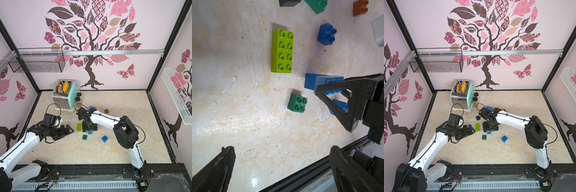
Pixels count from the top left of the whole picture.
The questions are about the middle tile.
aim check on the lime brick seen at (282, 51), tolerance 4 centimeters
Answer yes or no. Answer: no
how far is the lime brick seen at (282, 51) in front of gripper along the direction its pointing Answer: 12.2 centimeters
